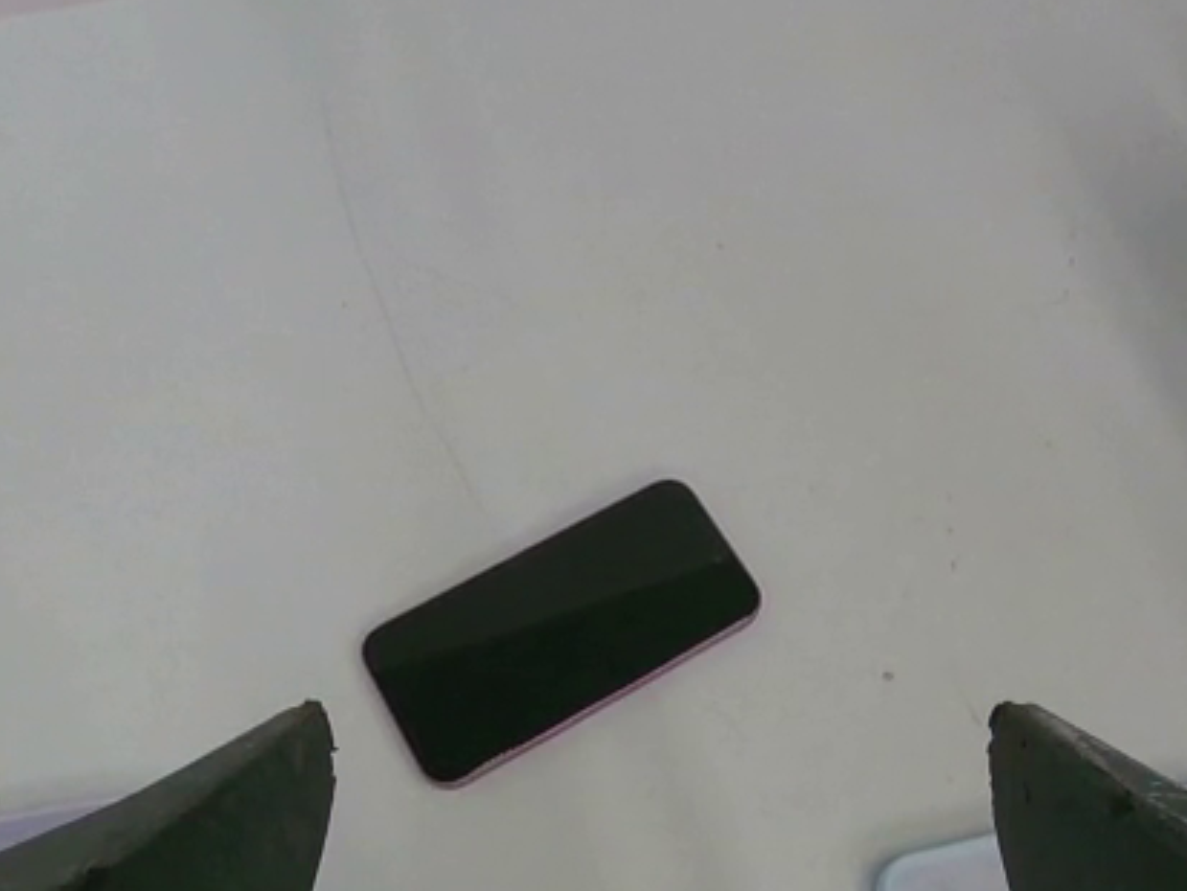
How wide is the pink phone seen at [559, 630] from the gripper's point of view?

7.0 centimetres

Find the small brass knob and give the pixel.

not in this picture

